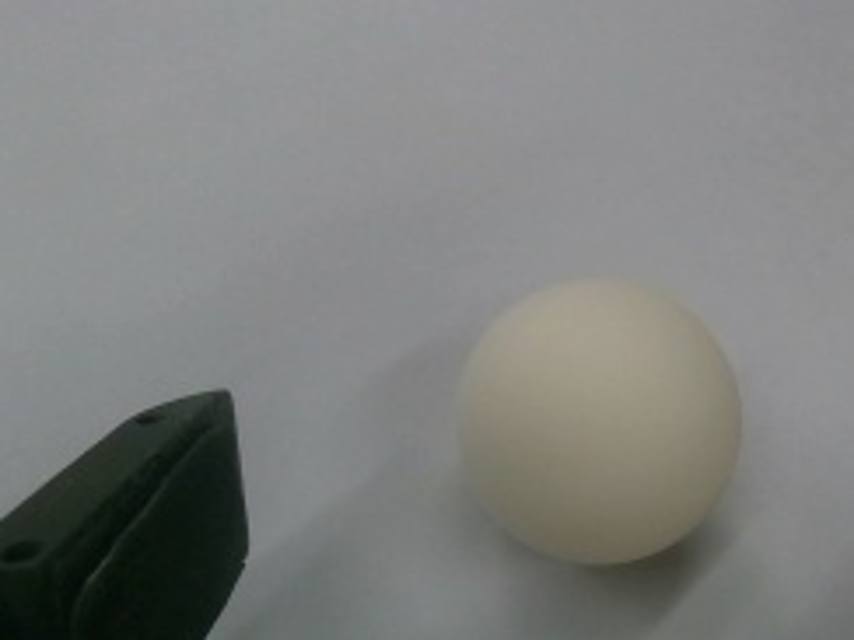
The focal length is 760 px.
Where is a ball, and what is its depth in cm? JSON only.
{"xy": [600, 417], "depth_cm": 8.9}
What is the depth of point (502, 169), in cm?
16.2
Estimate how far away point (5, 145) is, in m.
0.155
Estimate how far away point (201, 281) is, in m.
0.139
